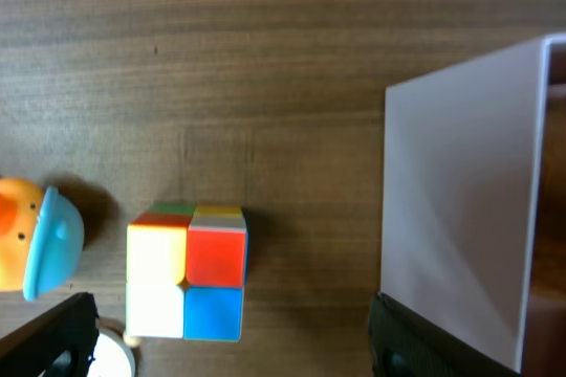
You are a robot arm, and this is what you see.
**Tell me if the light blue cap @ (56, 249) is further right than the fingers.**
no

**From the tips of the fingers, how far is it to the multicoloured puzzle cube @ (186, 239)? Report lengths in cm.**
5.3 cm

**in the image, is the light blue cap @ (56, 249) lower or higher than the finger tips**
higher

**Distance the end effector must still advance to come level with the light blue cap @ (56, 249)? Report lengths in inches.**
2.2 in

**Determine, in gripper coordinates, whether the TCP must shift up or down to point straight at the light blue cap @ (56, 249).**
down

